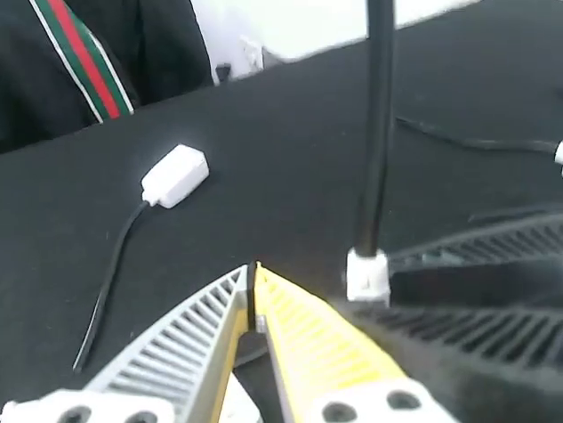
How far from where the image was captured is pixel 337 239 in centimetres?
28.1

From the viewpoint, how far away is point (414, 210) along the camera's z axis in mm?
297

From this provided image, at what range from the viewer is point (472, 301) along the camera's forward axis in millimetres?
106

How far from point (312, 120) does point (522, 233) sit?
11.72 inches

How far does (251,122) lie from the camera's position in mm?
395

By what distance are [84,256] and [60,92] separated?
0.28m

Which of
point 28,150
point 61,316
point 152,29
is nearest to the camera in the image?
point 61,316

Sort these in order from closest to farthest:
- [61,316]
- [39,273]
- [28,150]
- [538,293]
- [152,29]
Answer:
1. [538,293]
2. [61,316]
3. [39,273]
4. [28,150]
5. [152,29]

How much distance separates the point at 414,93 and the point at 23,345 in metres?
0.39

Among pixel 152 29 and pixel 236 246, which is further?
pixel 152 29

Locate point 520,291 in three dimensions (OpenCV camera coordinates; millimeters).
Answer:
(60, 20, 103)

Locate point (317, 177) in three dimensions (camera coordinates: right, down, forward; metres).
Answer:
(0.030, -0.028, 0.330)

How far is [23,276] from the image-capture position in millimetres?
271

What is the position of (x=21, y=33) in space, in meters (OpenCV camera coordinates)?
(-0.279, -0.191, 0.425)

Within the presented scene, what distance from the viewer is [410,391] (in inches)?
3.09

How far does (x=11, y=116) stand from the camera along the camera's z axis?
466 millimetres

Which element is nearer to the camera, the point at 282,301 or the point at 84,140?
the point at 282,301

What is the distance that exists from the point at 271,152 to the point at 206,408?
0.948ft

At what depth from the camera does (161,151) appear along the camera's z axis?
0.37 m

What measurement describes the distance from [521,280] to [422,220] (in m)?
0.19

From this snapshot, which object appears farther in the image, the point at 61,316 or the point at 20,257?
the point at 20,257

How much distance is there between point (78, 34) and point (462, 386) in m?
0.51

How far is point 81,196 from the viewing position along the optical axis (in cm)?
32.9
